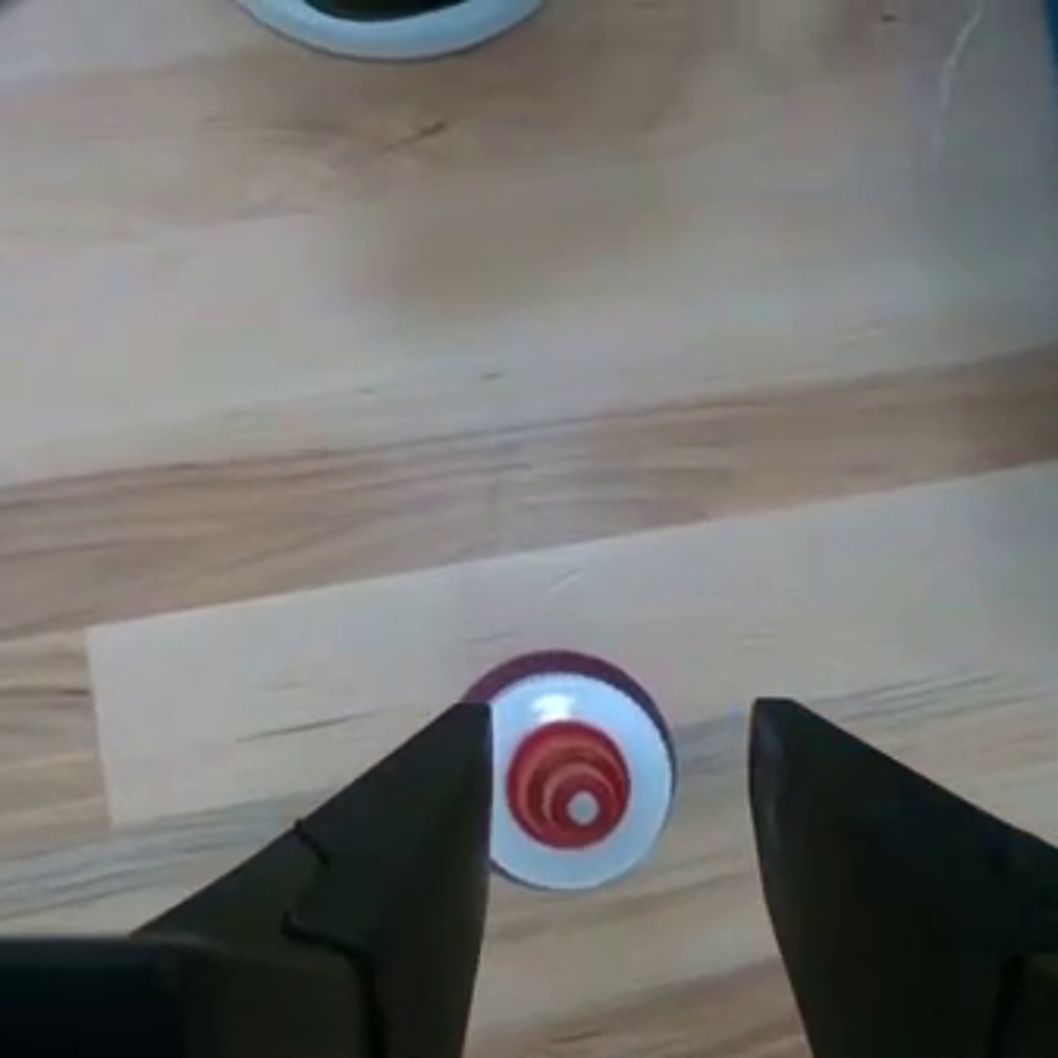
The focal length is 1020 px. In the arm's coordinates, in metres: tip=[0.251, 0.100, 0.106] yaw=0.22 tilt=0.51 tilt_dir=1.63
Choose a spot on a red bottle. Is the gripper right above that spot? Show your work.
Red bottle: at (572, 780)
Spot straight below the gripper: (607, 749)
Error right in the picture ≈ -0.004 m
Error up in the picture ≈ -0.004 m
Picture right, in the arm's axes = (cos(yaw), sin(yaw)) = (cos(0.22), sin(0.22)) = (0.976, 0.218)
Picture up, in the arm's axes = (-sin(yaw), cos(yaw)) = (-0.218, 0.976)
Move = error right × picture right + error up × picture up = -0.004 × (0.976, 0.218) + (-0.004) × (-0.218, 0.976) = (-0.003, -0.005) m
Goal = tip + move = (0.251, 0.100) + (-0.003, -0.005) = (0.248, 0.095) m
Length of the move = √((-0.003)² + (-0.005)²) = 0.006 m
Lined up (within 0.02 m)? 0.006 < 0.02, so yes
